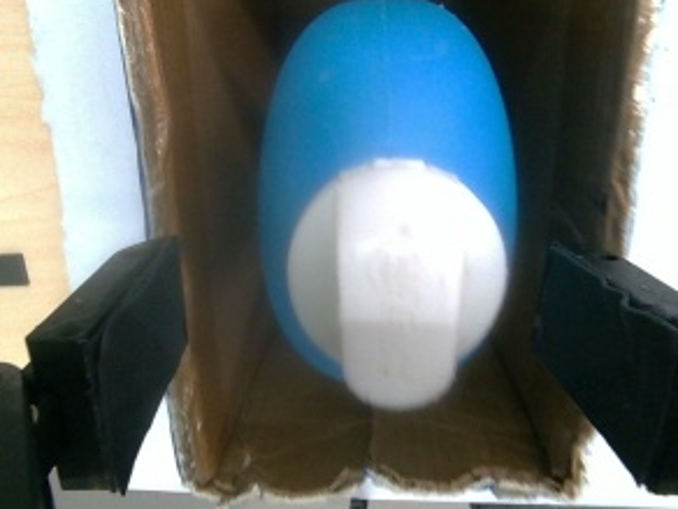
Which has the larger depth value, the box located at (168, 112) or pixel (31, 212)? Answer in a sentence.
In this photo, of the box located at (168, 112) and pixel (31, 212), the more distant one is pixel (31, 212).

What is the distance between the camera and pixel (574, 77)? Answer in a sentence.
Looking through the camera, pixel (574, 77) is about 4.5 in away.

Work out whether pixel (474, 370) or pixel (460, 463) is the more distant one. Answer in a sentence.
Ranking pixel (474, 370) and pixel (460, 463) by depth, the farther comes out as pixel (474, 370).

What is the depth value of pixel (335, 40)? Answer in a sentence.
Along the camera's viewing axis, pixel (335, 40) is 3.9 in out.

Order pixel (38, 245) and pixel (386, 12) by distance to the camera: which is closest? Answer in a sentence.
Of pixel (386, 12) and pixel (38, 245), the one nearer the lens is pixel (386, 12).

